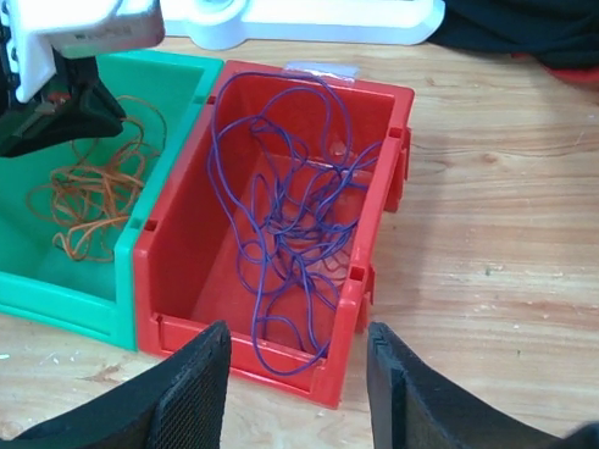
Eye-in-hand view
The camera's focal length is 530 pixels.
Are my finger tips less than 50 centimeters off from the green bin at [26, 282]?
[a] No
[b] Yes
[b]
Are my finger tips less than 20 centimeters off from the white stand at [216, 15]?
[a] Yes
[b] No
[b]
